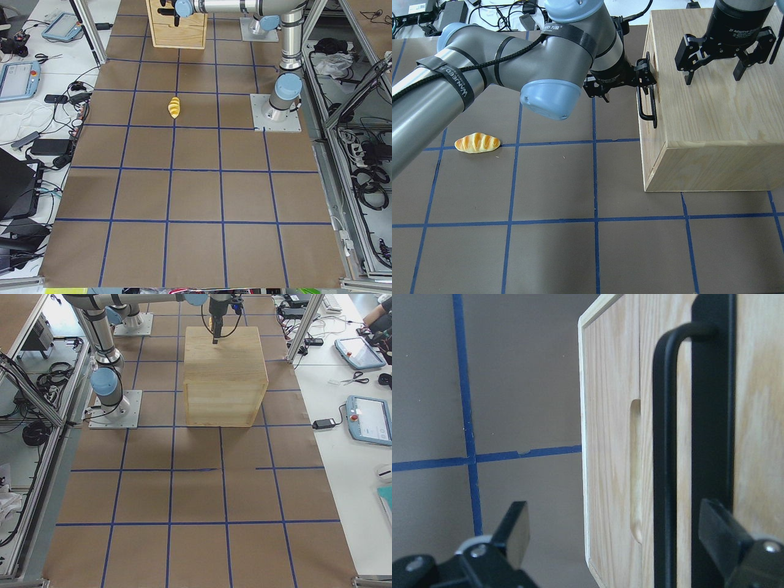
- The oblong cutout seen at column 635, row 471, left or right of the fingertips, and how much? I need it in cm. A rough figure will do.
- 2 centimetres right
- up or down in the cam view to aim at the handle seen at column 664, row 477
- up
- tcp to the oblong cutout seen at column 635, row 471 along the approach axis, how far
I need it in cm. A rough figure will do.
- about 9 centimetres
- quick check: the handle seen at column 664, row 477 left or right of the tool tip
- right
